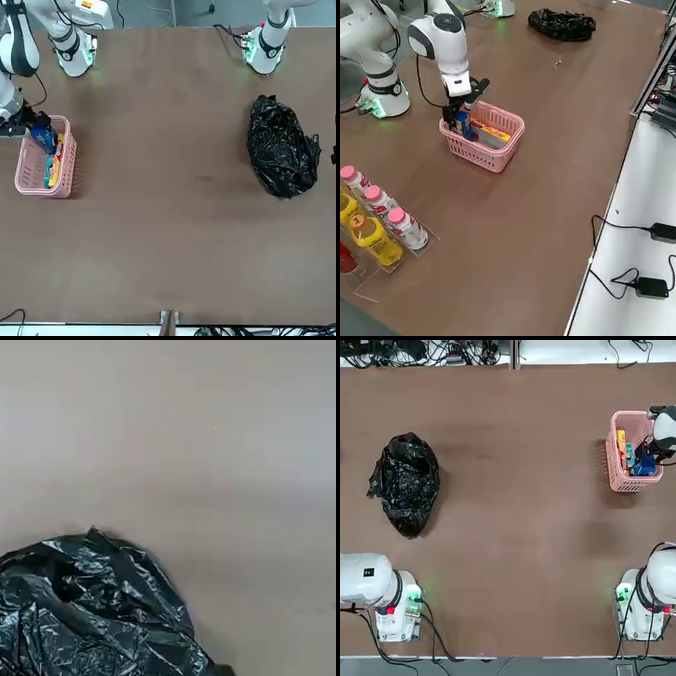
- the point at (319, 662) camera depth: 61.5 centimeters.
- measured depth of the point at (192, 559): 57.1 centimeters.
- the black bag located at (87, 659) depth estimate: 56.1 centimeters.
